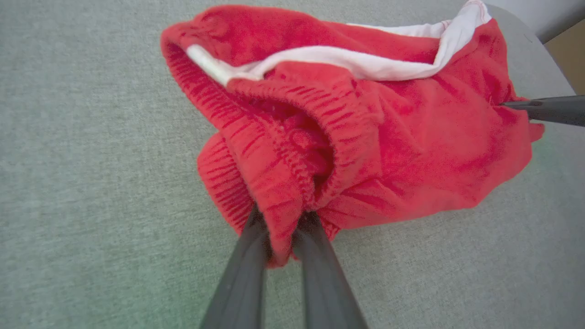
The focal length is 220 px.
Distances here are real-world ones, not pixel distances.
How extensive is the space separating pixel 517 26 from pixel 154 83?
0.529 meters

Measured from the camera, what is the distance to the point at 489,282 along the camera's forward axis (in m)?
0.146

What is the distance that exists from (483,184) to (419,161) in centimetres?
5.7

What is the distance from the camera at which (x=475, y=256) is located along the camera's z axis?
14.8 centimetres

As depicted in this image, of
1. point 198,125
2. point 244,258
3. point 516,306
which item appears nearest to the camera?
point 244,258

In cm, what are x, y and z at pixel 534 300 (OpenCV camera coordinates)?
(18.4, 10.7, 15.8)

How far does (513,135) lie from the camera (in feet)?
0.594

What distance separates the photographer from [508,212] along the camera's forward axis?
0.557 ft

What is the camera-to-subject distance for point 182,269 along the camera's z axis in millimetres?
99

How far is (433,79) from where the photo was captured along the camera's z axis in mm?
181

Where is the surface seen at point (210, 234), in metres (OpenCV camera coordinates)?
(-0.038, 0.036, 0.106)

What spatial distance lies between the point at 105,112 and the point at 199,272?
9.3 centimetres

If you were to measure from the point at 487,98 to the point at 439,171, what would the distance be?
0.423ft

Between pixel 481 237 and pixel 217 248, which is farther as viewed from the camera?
pixel 481 237

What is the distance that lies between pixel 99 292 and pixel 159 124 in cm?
7.9

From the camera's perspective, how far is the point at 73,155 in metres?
0.102

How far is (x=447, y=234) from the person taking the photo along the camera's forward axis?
0.476 feet

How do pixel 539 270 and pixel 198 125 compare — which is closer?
pixel 198 125

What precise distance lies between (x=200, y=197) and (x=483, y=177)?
0.623 feet

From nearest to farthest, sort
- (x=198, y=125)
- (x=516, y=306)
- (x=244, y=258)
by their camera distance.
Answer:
(x=244, y=258)
(x=198, y=125)
(x=516, y=306)

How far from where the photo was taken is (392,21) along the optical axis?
222 mm

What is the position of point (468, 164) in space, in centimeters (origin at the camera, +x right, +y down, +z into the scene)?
(13.0, 0.4, 16.3)

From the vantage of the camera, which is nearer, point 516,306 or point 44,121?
point 44,121
